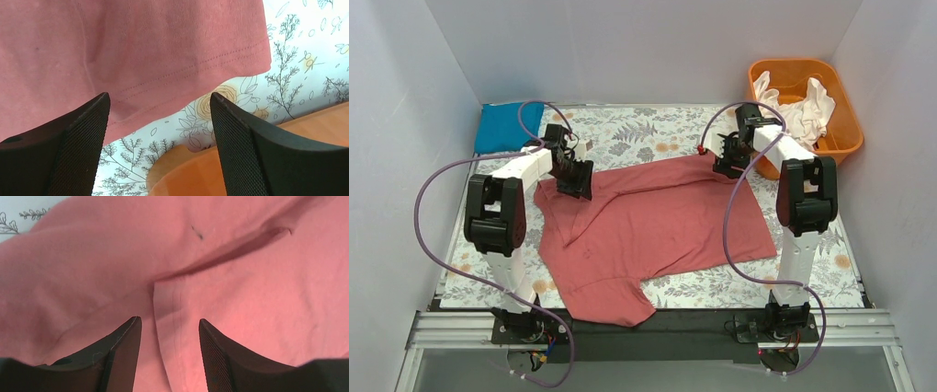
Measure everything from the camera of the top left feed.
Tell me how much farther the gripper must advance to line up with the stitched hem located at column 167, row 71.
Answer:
Estimated 2.9 cm.
